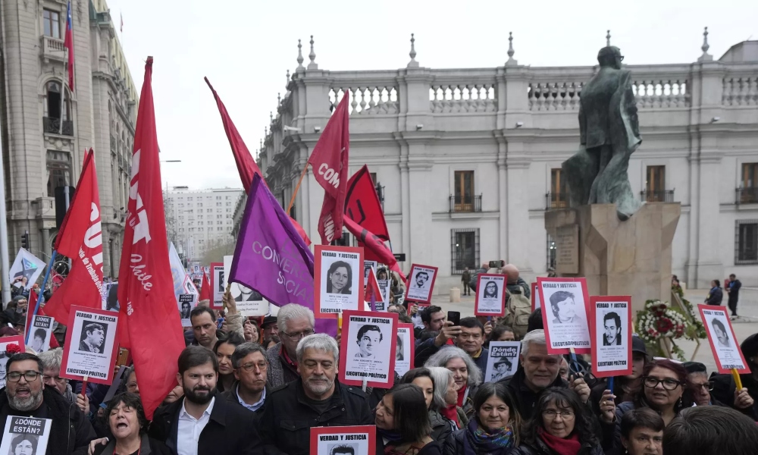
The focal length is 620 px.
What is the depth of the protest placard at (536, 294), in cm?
678.5
